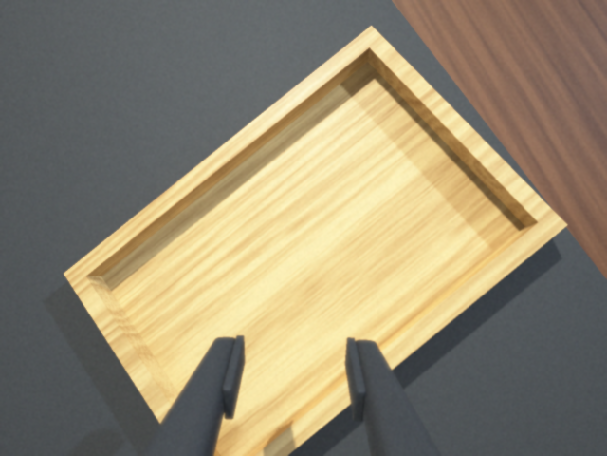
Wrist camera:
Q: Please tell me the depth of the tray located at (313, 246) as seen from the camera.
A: 16.1 centimetres
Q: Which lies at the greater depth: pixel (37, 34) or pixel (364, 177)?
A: Pixel (37, 34)
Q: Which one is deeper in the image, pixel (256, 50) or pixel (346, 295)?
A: Pixel (256, 50)
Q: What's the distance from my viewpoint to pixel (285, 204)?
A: 16.5 centimetres
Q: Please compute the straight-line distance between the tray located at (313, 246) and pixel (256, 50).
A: 10.0 centimetres
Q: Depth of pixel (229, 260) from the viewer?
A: 16.4 centimetres
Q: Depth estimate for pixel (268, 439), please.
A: 14.8 centimetres
